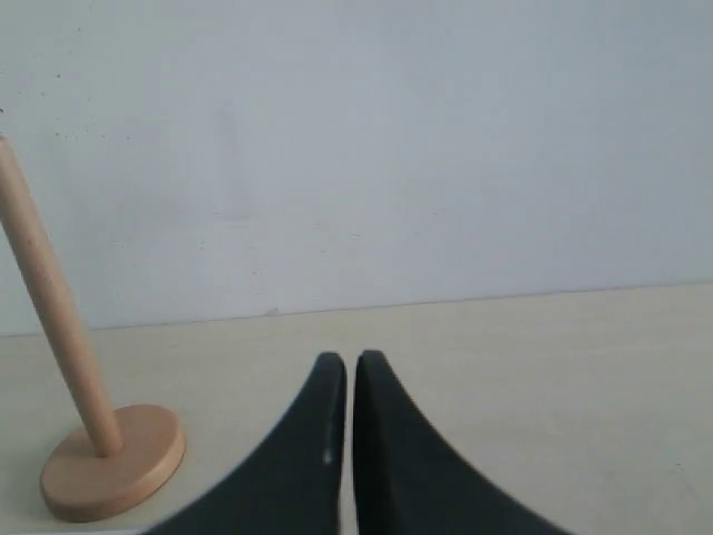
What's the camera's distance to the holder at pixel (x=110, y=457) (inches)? 20.3 in
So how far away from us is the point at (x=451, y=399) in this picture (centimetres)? 55.3 cm
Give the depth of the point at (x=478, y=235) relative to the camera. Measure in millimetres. 684 mm
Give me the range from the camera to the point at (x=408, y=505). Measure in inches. 2.5 in
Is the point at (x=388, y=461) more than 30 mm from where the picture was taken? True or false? true
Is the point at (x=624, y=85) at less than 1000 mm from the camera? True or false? true
